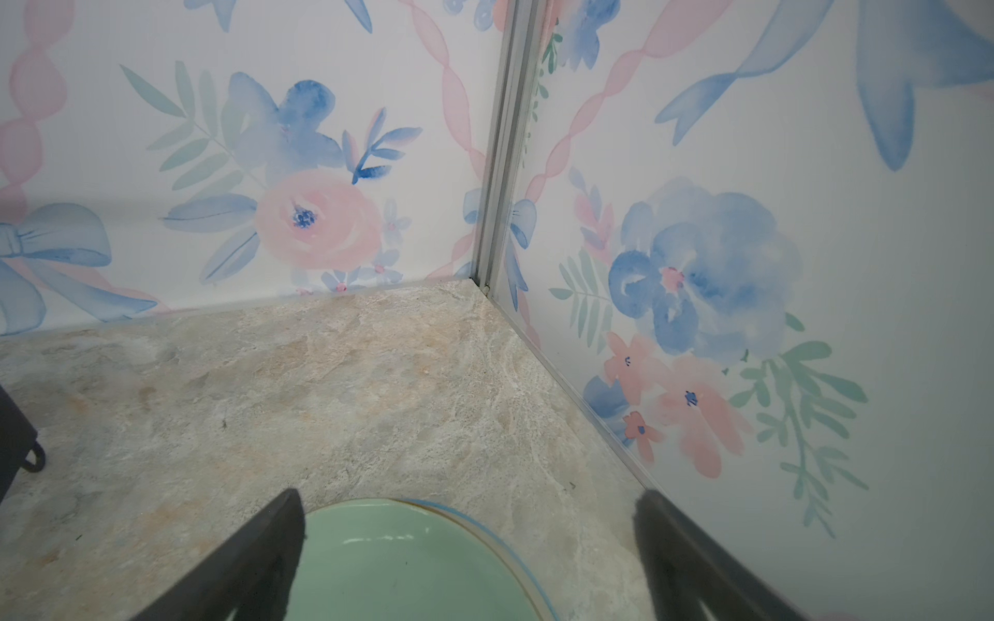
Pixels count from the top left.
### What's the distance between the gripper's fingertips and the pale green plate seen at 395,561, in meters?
0.166

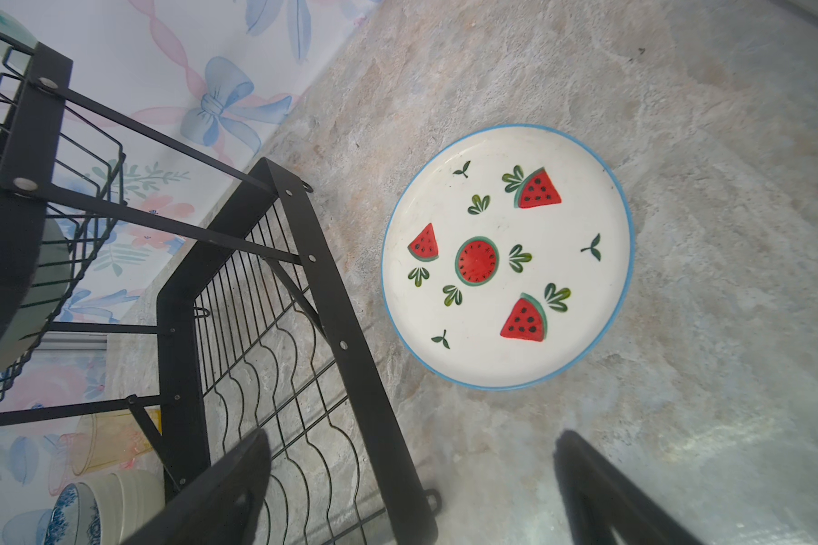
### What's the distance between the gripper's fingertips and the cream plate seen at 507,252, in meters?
0.190

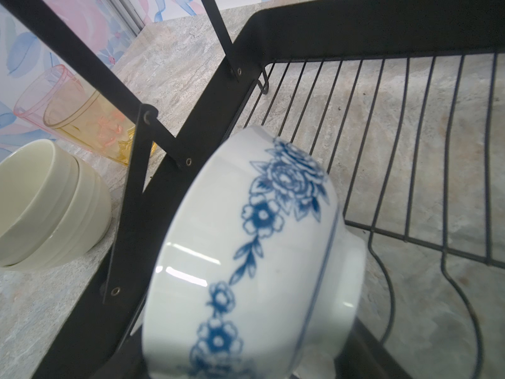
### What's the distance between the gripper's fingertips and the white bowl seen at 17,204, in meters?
0.273

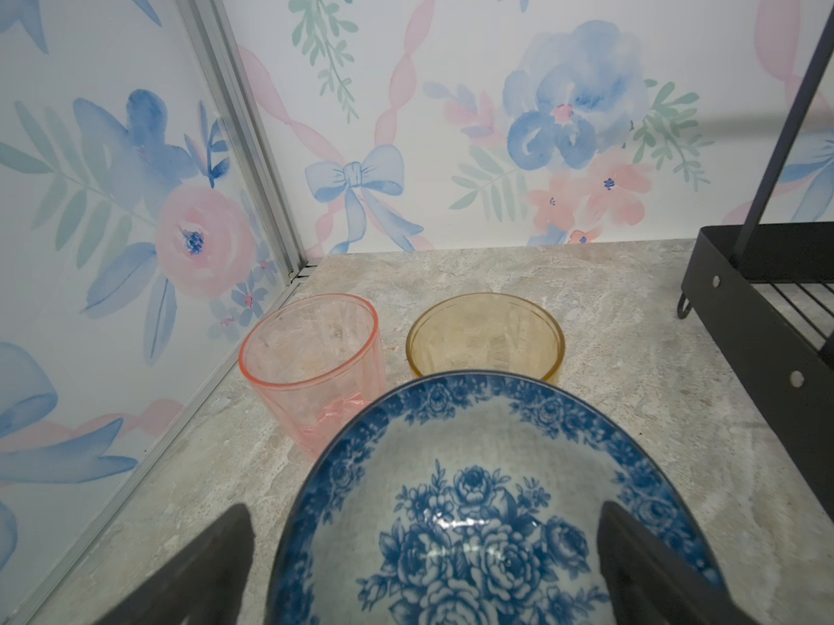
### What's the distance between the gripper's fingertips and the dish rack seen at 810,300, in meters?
0.382

